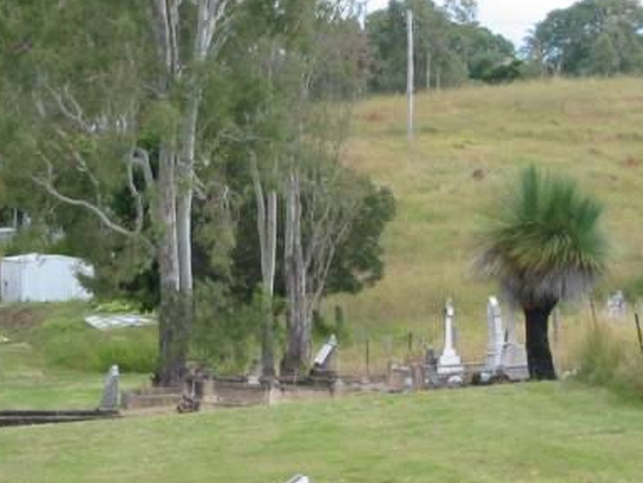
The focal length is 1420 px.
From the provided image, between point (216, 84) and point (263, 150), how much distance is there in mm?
3222

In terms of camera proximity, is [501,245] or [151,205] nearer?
[501,245]

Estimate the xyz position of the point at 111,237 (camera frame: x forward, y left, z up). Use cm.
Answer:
(3472, 514, 10)

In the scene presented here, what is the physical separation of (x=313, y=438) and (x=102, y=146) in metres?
14.1

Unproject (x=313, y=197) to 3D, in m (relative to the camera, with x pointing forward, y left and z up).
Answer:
(41.71, 0.22, 1.31)

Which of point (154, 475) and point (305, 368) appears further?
point (305, 368)

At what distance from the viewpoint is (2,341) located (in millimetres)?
51913

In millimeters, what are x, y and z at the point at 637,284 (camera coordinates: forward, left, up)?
(49180, -11003, -1488)

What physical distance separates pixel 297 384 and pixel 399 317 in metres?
23.2

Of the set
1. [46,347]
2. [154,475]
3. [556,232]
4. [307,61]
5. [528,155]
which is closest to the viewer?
[154,475]

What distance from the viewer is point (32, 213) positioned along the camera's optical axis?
31984 mm

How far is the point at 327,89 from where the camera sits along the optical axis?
39.4 m

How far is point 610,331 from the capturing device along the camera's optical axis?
775 inches

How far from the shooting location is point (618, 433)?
1494cm

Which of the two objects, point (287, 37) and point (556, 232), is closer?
point (556, 232)

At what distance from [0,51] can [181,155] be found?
451cm

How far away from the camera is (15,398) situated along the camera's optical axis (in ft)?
109

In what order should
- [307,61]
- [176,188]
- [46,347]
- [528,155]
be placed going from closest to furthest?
1. [176,188]
2. [307,61]
3. [46,347]
4. [528,155]

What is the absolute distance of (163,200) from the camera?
28347 mm

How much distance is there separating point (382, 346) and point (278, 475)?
27.8 meters

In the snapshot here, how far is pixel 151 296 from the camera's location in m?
45.5

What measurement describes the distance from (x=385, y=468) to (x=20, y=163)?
18131mm

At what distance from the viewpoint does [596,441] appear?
14.4 meters
